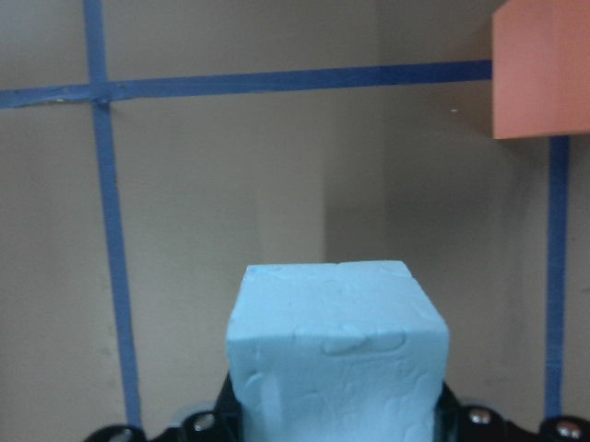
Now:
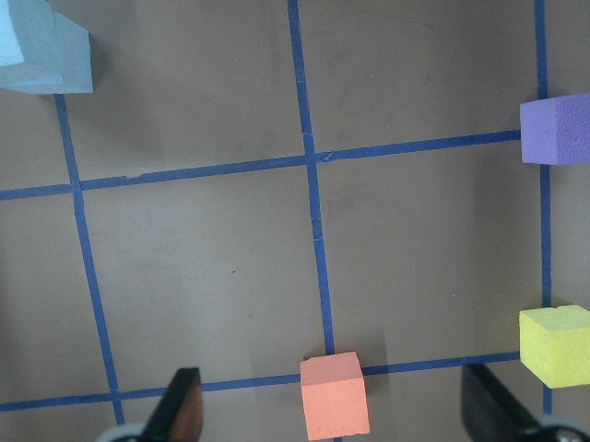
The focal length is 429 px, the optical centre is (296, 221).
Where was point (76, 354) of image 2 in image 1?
out of view
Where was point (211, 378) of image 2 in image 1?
out of view
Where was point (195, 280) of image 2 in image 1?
out of view
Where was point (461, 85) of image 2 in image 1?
out of view
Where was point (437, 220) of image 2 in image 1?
out of view
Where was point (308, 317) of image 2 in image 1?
out of view
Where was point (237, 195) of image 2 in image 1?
out of view
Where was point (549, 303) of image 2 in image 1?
out of view
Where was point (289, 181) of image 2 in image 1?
out of view
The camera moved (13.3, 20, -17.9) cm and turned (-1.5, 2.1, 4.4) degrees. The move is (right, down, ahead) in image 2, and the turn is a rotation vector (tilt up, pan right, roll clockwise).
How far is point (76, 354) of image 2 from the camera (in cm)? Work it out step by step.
Match in image 1: out of view, so can't triangulate
Depth ≈ 47.2 cm
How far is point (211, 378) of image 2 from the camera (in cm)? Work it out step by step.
Match in image 1: out of view, so can't triangulate
Depth ≈ 47.5 cm
